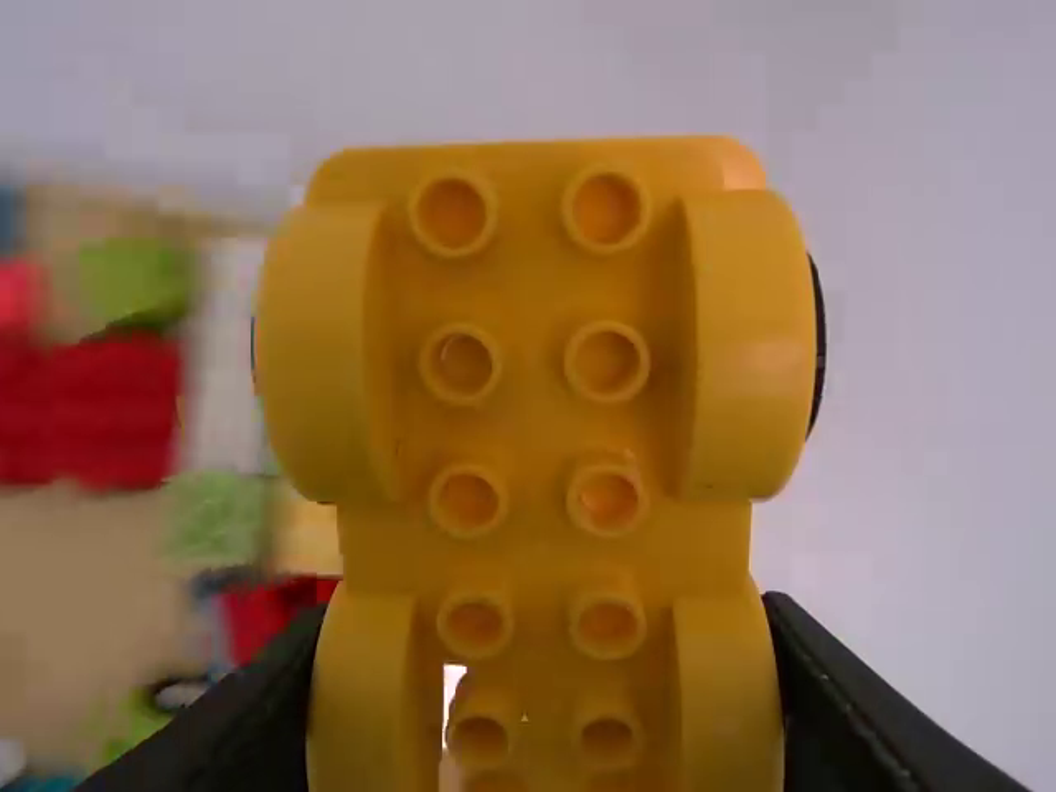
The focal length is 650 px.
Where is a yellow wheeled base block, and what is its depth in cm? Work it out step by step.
Pixel: (537, 447)
Endpoints: (281, 464), (796, 464)
Size in the image = 796 - 281 = 515 px
Physical size: about 5.7 cm
Distance from the camera = focal length * physical size / size in the image = 650 * 5.7 / 515 = 7.2 cm
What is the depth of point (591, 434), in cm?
7.6
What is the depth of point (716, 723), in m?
0.062
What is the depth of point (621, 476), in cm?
7.5
